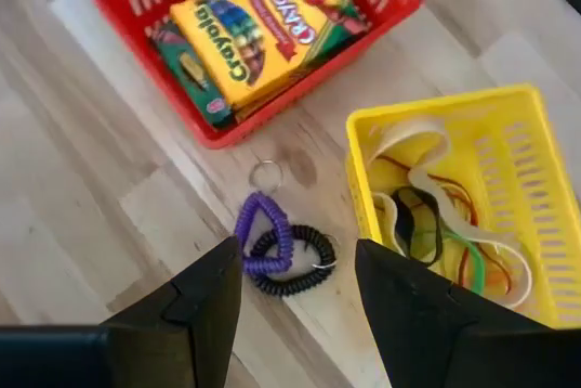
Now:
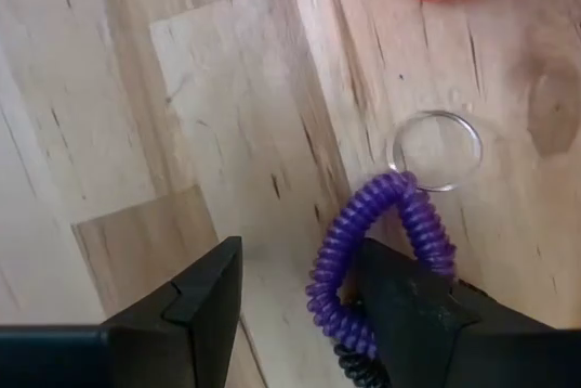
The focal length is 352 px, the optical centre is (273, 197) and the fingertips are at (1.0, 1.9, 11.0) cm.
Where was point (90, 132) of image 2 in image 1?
[104, 256]
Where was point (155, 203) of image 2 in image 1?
[143, 277]
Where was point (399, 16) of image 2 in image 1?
[221, 157]
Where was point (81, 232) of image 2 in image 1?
[112, 306]
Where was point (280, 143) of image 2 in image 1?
[192, 228]
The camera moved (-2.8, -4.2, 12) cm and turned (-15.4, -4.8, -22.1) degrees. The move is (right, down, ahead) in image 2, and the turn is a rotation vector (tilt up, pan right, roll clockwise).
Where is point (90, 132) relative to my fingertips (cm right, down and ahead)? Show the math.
Match in image 1: (104, 256)
Lens distortion: small
With the camera's turn undone = (104, 256) rotated by (15.4, 4.8, 22.1) degrees = (145, 102)
Shift in x = 145 - 90 = 55 px
Pixels from centre = 145 - 273 = -128 px
Depth = (focal length * move right - pixels from centre * move ahead) / shift = (352 * (-2.8) - (-128) * 12) / 55 = (-985.6 - (-1536)) / 55 = 550.4 / 55 = 10.0 cm
Right of the camera = (x - centre x) * depth / focal length = (90 - 273) * 10.0 / 352 = -5.2 cm
Down from the camera = (y - centre y) * depth / focal length = (132 - 197) * 10.0 / 352 = -1.8 cm
From the fingertips = (right, down, depth) - fingertips = (-5.2, -1.8, 10.0) - (1.0, 1.9, 11.0) = (-6.2, -3.7, -1.0) cm
Between the fingers? no
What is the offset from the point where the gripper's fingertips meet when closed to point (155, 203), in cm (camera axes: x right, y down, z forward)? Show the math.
Match in image 1: (143, 277)
Lens distortion: small
With the camera's turn undone = (143, 277) rotated by (15.4, 4.8, 22.1) degrees = (174, 135)
Shift in y = 135 - 203 = -68 px
Pixels from centre = 135 - 197 = -62 px
Depth = (focal length * move down - pixels from centre * move ahead) / shift = (352 * (-4.2) - (-62) * 12) / (-68) = (-1478.4 - (-744)) / (-68) = -734.4 / (-68) = 10.8 cm
Right of the camera = (x - centre x) * depth / focal length = (155 - 273) * 10.8 / 352 = -3.6 cm
Down from the camera = (y - centre y) * depth / focal length = (203 - 197) * 10.8 / 352 = 0.2 cm
From the fingertips = (right, down, depth) - fingertips = (-3.6, 0.2, 10.8) - (1.0, 1.9, 11.0) = (-4.6, -1.7, -0.2) cm
Between the fingers? maybe
